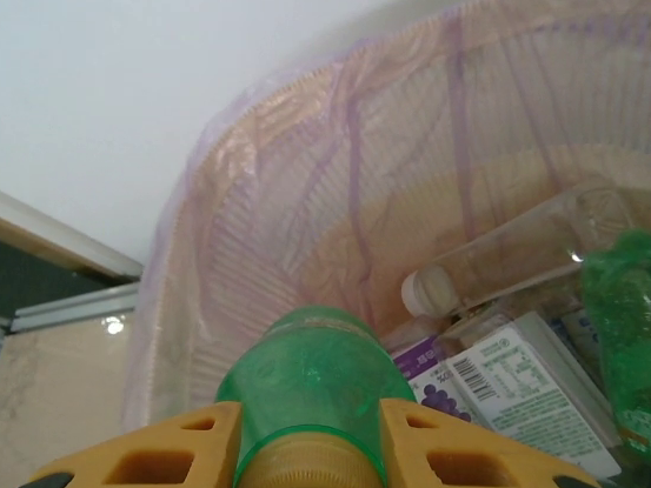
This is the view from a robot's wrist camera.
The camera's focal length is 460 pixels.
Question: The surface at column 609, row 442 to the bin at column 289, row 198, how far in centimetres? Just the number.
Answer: 21.8

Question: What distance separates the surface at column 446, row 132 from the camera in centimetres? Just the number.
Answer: 24.0

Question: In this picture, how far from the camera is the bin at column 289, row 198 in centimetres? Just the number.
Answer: 25.2

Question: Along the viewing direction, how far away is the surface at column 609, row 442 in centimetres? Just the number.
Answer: 25.1

